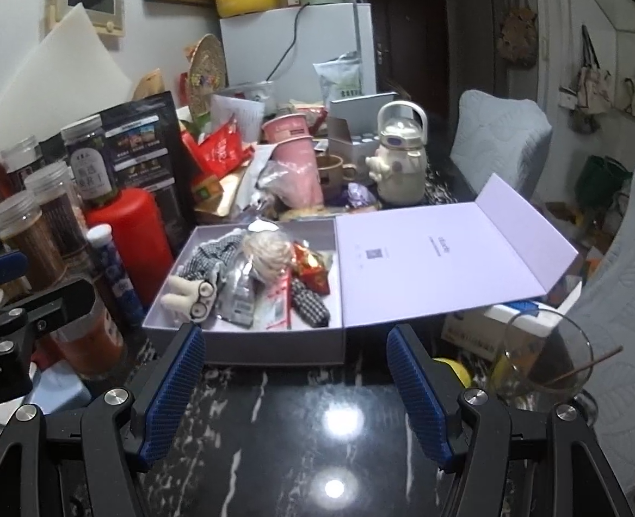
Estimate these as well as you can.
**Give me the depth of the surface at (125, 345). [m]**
I'd estimate 0.370 m.

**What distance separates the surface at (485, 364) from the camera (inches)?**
It's roughly 13.0 in from the lens.

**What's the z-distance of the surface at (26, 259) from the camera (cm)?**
It's about 16.3 cm away.

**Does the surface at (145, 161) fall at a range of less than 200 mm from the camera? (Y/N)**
N

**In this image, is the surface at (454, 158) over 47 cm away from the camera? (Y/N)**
Y

